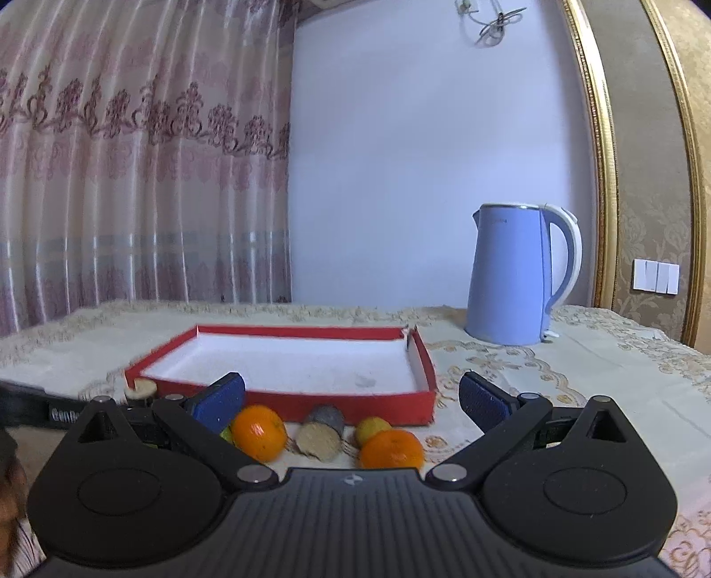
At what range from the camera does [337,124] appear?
1.258m

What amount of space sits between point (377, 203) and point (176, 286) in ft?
2.633

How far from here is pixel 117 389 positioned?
0.310 meters

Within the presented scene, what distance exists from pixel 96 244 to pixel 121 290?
173 millimetres

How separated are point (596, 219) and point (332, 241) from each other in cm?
99.5

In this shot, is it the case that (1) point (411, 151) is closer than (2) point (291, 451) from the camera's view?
No

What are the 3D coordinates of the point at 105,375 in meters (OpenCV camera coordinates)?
(-0.323, 0.104, 0.340)

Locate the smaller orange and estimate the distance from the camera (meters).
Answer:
(391, 448), 0.209 meters

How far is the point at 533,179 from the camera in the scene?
3.047ft

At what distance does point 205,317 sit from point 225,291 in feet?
2.170

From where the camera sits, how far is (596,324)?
574mm

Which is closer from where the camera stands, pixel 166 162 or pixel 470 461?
pixel 470 461

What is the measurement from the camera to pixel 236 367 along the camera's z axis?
1.300 feet

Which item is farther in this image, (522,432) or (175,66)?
(175,66)

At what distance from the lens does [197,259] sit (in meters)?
1.100

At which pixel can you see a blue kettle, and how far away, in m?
(518, 276), 0.483 m

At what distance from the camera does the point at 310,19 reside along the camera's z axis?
1.247 metres

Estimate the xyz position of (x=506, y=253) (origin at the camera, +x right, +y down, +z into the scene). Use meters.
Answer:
(0.244, -0.068, 0.488)

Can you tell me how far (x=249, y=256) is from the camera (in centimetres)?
135.5
